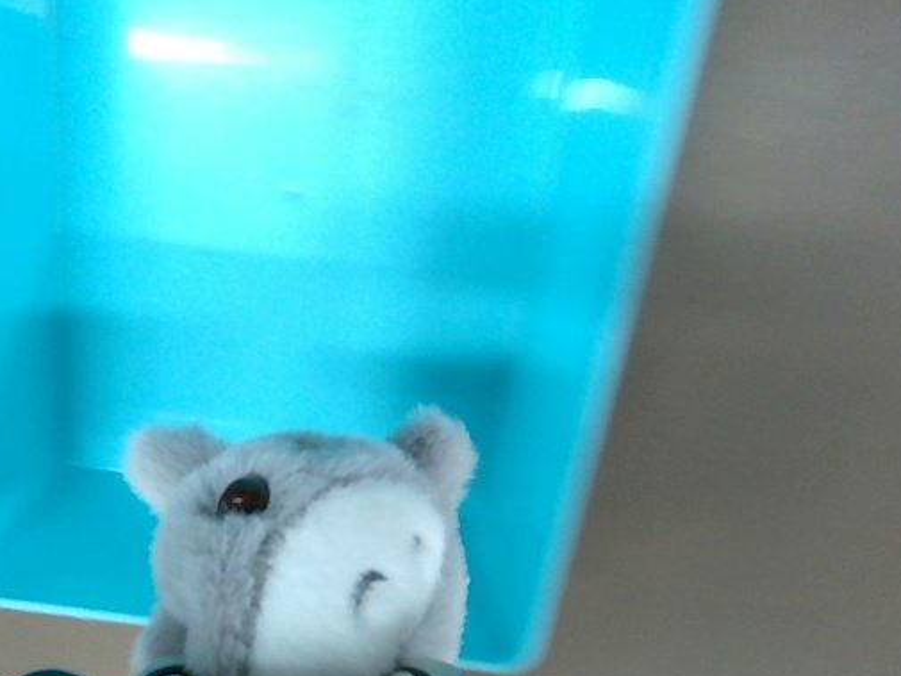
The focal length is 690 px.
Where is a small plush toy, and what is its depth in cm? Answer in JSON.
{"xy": [307, 555], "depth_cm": 11.8}
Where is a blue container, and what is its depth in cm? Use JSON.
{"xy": [247, 197], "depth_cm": 30.6}
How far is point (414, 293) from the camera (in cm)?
31.8
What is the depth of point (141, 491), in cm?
16.2
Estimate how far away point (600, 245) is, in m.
0.235
